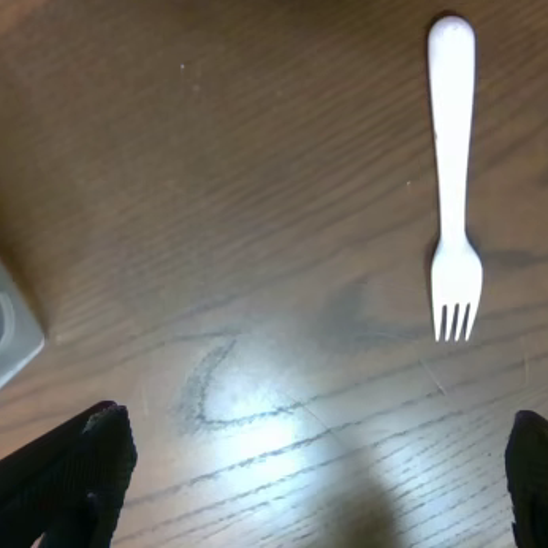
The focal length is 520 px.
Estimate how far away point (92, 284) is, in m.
0.26
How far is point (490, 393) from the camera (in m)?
0.28
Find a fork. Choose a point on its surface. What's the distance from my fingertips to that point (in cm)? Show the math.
Where the fingertips would meet: at (311, 449), depth ≈ 9.5 cm
Fork: at (455, 271), depth ≈ 25.7 cm
Forward = object depth − fingertip depth = 25.7 − 9.5 = 16.2 cm
Right of the fingertips ≈ 7.2 cm
Down from the fingertips ≈ -2.9 cm
Distance = √(forward² + right² + down²) = √(16.2² + 7.2² + (-2.9)²) = 18.0 cm
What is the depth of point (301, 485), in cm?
28.8
